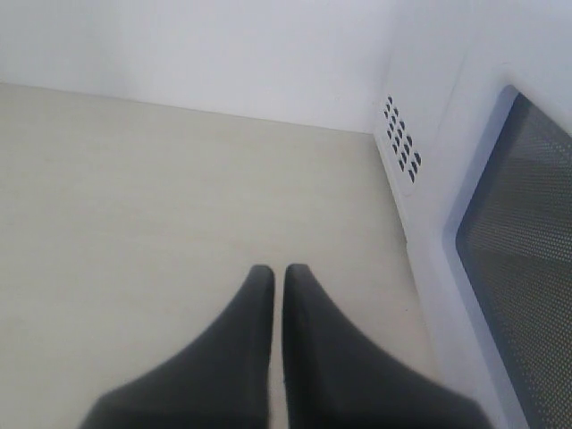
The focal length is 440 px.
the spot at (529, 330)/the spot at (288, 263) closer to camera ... spot at (529, 330)
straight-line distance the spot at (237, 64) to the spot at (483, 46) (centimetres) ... 36.4
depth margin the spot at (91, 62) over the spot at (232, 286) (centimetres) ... 24.7
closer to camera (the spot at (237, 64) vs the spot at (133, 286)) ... spot at (133, 286)
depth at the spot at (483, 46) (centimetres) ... 33.5
